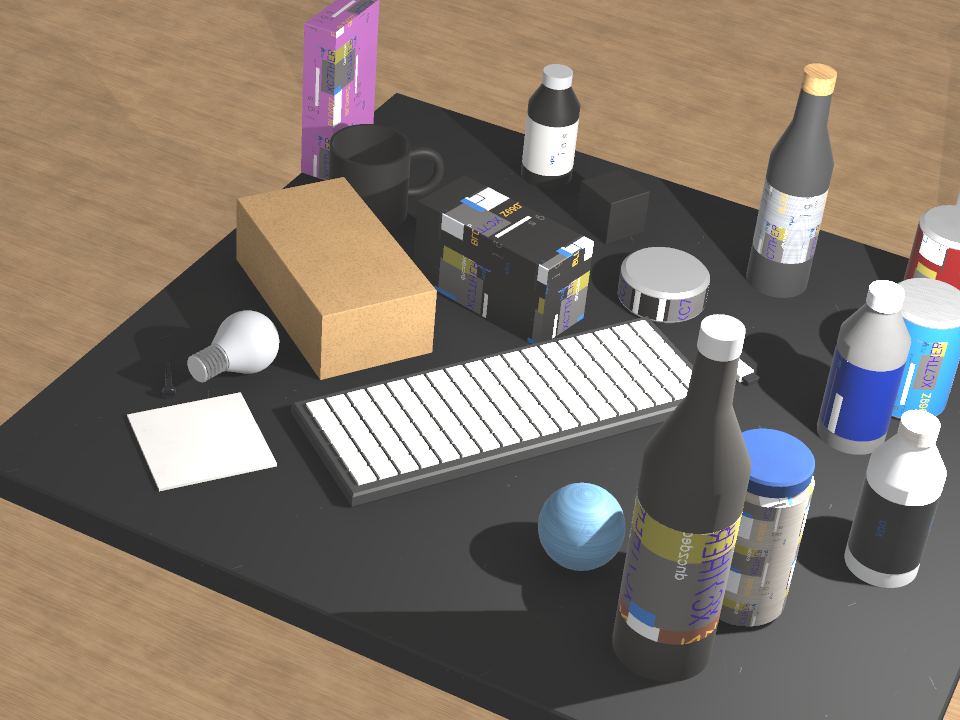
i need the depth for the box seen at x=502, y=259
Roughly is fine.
1.7 metres
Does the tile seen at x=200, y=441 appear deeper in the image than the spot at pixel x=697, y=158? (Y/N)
N
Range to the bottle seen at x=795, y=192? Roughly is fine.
1.7 metres
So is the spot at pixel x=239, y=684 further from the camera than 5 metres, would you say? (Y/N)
N
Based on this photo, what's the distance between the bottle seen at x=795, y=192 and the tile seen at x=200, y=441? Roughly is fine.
0.6 metres
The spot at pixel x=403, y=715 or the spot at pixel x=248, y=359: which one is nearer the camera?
The spot at pixel x=248, y=359
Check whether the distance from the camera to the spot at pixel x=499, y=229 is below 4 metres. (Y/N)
Y
